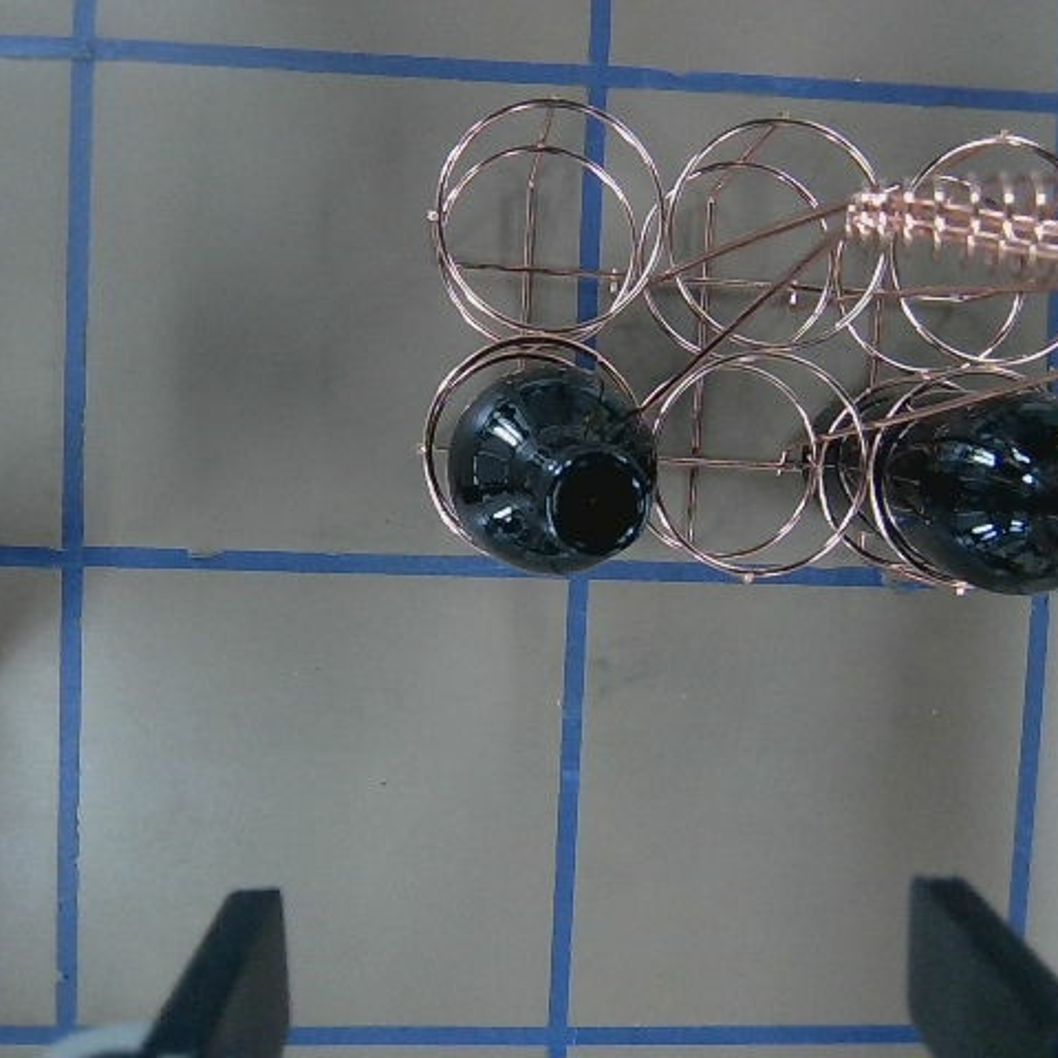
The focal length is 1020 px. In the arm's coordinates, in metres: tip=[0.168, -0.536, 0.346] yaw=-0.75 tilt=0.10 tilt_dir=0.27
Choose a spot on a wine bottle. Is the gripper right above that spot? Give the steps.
Wine bottle: pixel (541, 523)
Spot straight below the gripper: (504, 645)
Offset right in the picture ≈ 0.001 m
Offset up in the picture ≈ 0.059 m
Picture right, in the arm's axes = (cos(yaw), sin(yaw)) = (cos(-0.75), sin(-0.75)) = (0.732, -0.682)
Picture up, in the arm's axes = (-sin(yaw), cos(yaw)) = (0.682, 0.732)
Move = offset right × picture right + offset up × picture up = 0.001 × (0.732, -0.682) + 0.059 × (0.682, 0.732) = (0.041, 0.043) m
New position = tip + move = (0.168, -0.536) + (0.041, 0.043) = (0.209, -0.493) m
Length of the move = √(0.041² + 0.043²) = 0.059 m
Lined up (within 0.02 m)? 0.059 ≥ 0.02, so no
